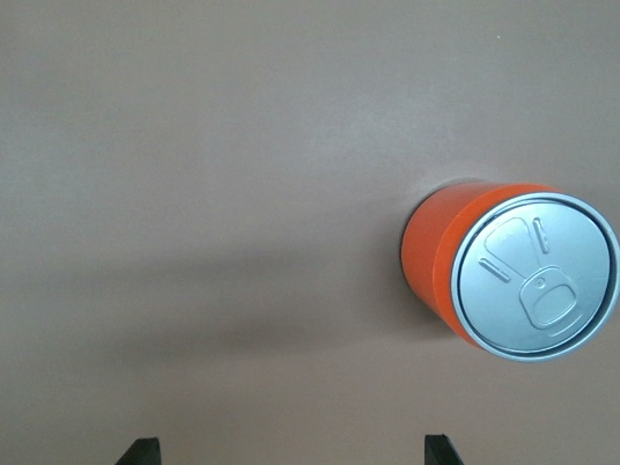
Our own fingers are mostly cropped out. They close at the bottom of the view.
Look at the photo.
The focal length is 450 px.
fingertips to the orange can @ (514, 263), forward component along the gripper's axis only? Approximately 26.0 cm
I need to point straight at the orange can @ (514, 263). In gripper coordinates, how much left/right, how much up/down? Right: 19.2 cm, up: 4.5 cm
